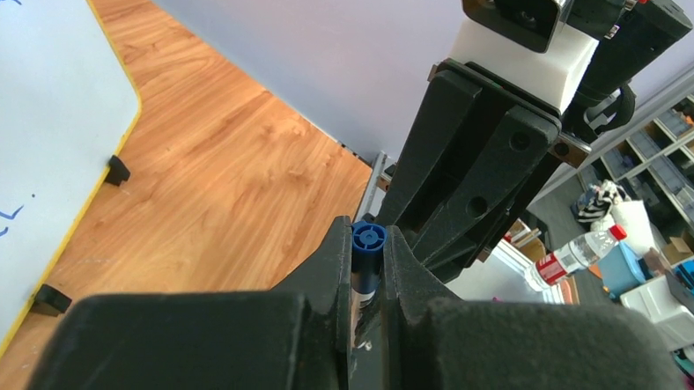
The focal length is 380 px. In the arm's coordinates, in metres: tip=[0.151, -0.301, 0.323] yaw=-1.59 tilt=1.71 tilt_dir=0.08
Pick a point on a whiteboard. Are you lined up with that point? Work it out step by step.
Whiteboard: pixel (63, 97)
Where the gripper would land, going straight down: below the image
Error right in the image: about -0.210 m
Error up in the image: about 0.210 m
Image right, in the arm's axes = (cos(yaw), sin(yaw)) = (cos(-1.59), sin(-1.59)) = (-0.019, -1.000)
Image up, in the arm's axes = (-sin(yaw), cos(yaw)) = (1.000, -0.019)
Move = error right * image right + error up * image up = -0.210 * (-0.019, -1.000) + 0.210 * (1.000, -0.019) = (0.214, 0.206) m
Goal = tip + move = (0.151, -0.301) + (0.214, 0.206) = (0.365, -0.095) m
Length of the move = sqrt(0.214^2 + 0.206^2) = 0.297 m
Lined up (within 0.02 m)? 0.297 >= 0.02, so no
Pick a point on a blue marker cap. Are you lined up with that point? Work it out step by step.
Blue marker cap: pixel (370, 233)
Where the gripper would land, going straight down: below the image
Error right in the image: about -0.008 m
Error up in the image: about -0.015 m (as if seen from straight overhead; perspective puts the point's pixel above the landing spot)
Image right, in the arm's axes = (cos(yaw), sin(yaw)) = (cos(-1.59), sin(-1.59)) = (-0.019, -1.000)
Image up, in the arm's axes = (-sin(yaw), cos(yaw)) = (1.000, -0.019)
Move = error right * image right + error up * image up = -0.008 * (-0.019, -1.000) + (-0.015) * (1.000, -0.019) = (-0.015, 0.008) m
Goal = tip + move = (0.151, -0.301) + (-0.015, 0.008) = (0.136, -0.293) m
Length of the move = sqrt((-0.015)^2 + 0.008^2) = 0.017 m
Lined up (within 0.02 m)? 0.017 < 0.02, so yes
